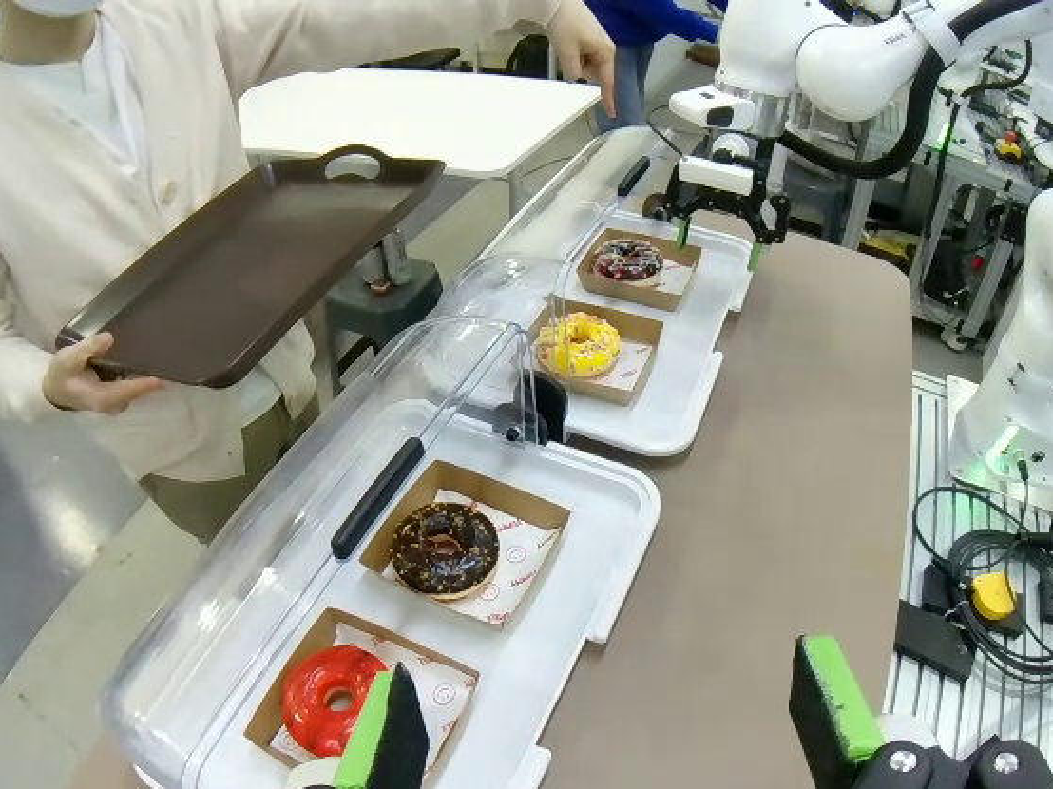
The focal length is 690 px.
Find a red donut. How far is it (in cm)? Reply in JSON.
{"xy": [331, 673], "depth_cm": 49.1}
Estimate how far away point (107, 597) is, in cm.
151.0
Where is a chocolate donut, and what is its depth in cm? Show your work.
Pixel: (445, 546)
Edge pixels: (392, 551), (498, 551)
Size in the image = 498 - 392 = 106 px
True size: about 9.1 cm
Distance from the camera = focal length * true size / size in the image = 690 * 9.1 / 106 = 59.2 cm
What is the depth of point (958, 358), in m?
2.23
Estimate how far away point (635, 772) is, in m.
0.48
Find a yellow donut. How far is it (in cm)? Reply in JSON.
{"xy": [576, 346], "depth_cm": 75.0}
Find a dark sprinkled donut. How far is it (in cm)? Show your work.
Pixel: (624, 257)
Edge pixels: (595, 259), (662, 259)
Size in the image = 662 - 595 = 67 px
True size: about 8.9 cm
Distance from the camera = focal length * true size / size in the image = 690 * 8.9 / 67 = 91.7 cm
